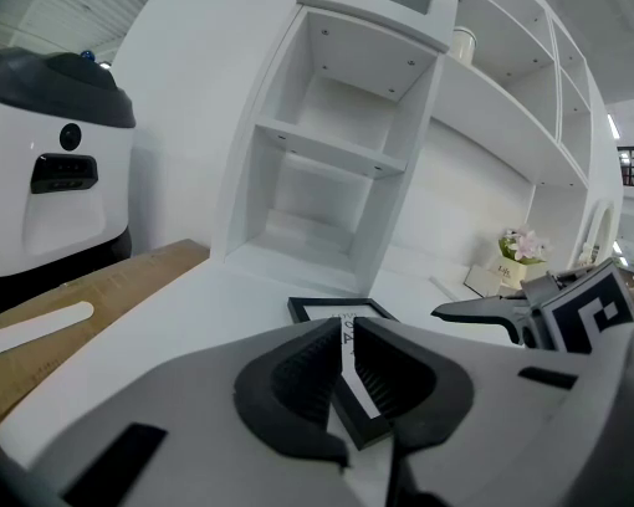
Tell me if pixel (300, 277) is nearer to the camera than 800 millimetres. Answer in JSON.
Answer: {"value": true}
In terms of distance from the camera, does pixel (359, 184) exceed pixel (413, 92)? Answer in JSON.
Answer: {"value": true}
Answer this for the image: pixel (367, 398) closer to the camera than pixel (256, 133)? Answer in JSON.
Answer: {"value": true}
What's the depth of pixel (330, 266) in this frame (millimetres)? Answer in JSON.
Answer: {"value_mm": 424}
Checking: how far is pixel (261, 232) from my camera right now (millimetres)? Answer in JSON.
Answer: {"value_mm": 496}
